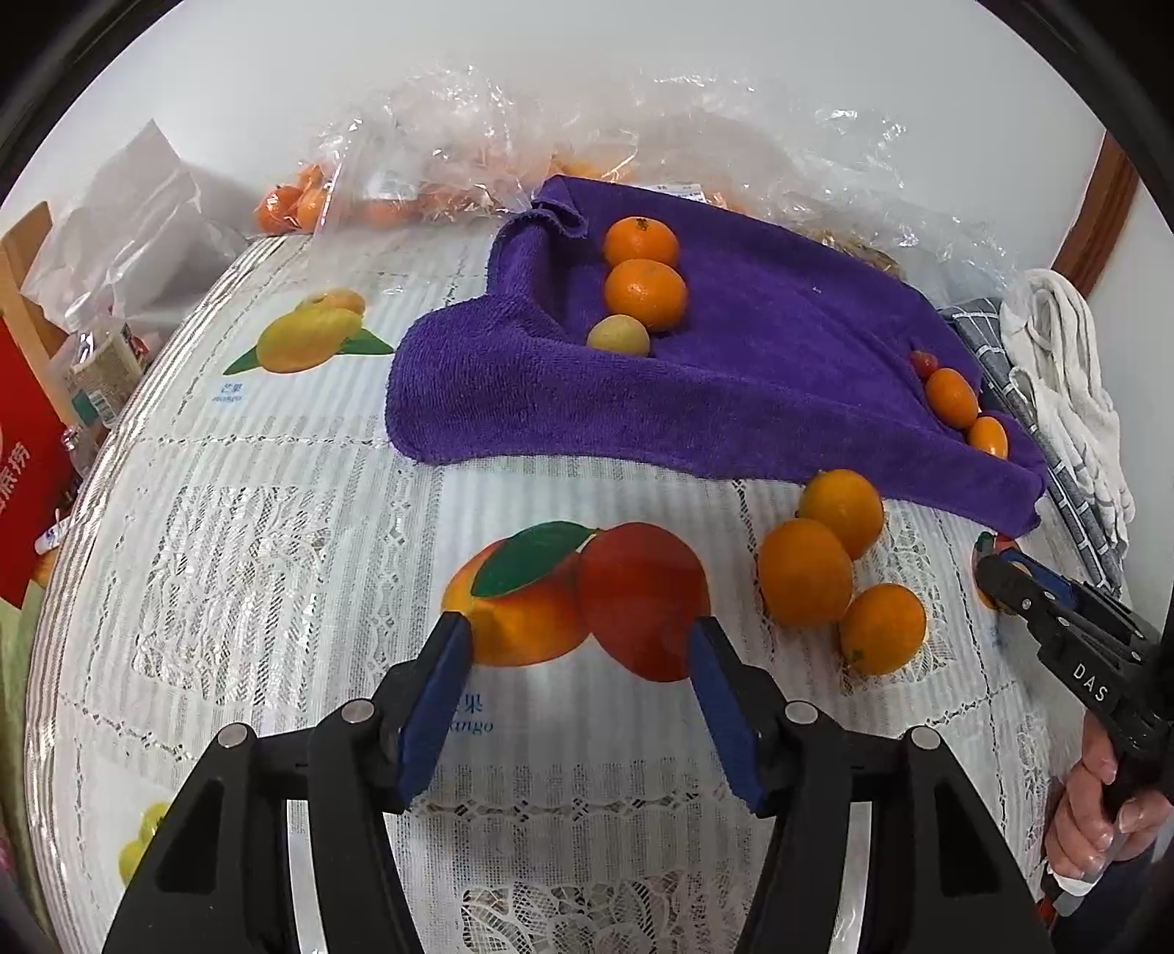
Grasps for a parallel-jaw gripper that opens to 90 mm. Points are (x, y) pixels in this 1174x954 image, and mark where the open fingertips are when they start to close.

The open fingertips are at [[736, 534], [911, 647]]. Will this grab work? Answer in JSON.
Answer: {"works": true}

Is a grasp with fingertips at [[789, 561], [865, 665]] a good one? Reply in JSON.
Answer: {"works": false, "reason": "too_narrow"}

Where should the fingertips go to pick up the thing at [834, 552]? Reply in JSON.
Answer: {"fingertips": [[806, 690], [859, 556]]}

